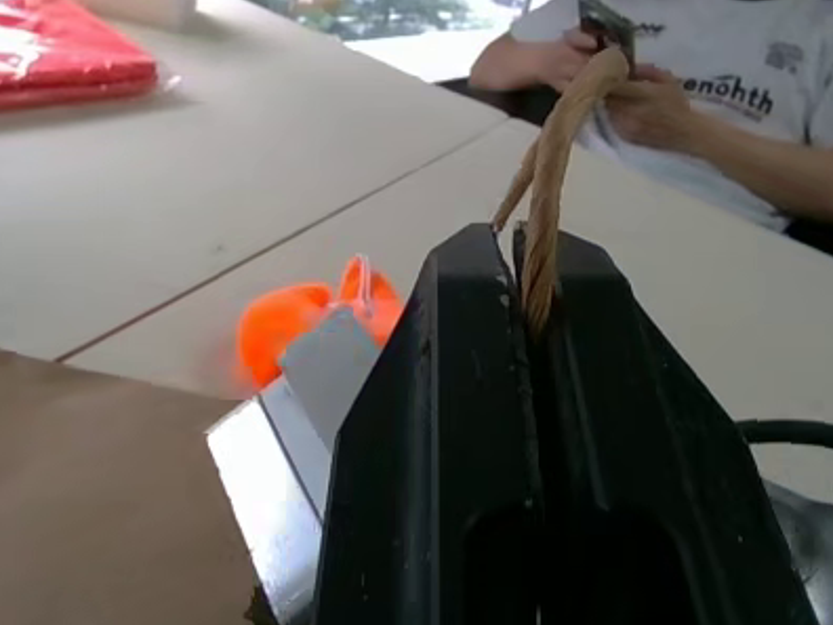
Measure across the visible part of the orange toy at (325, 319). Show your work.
Actual size ≈ 7.5 cm
Endpoints: (238, 356), (395, 290)
Size in the image = sqrt((395 - 238)^2 + (356 - 290)^2) = 170 px
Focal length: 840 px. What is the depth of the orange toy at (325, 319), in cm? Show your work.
Depth = focal length * actual size / size in the image = 840 * 7.5 / 170 = 37.1 cm
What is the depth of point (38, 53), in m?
0.54
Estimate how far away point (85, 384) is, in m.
0.29
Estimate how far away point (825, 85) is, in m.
0.99
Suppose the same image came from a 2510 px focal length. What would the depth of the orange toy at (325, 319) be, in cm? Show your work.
Depth = focal length * actual size / size in the image = 2510 * 7.5 / 170 = 110.7 cm
